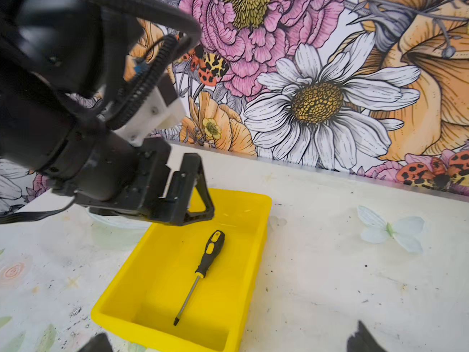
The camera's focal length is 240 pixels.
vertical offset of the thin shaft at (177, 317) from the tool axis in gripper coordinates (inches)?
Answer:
down by 7.8
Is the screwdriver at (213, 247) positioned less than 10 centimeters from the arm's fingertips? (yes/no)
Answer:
no
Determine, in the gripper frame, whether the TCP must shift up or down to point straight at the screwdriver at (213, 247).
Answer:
down
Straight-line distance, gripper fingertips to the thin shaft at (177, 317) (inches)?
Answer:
10.8
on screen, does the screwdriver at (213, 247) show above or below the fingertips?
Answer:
above
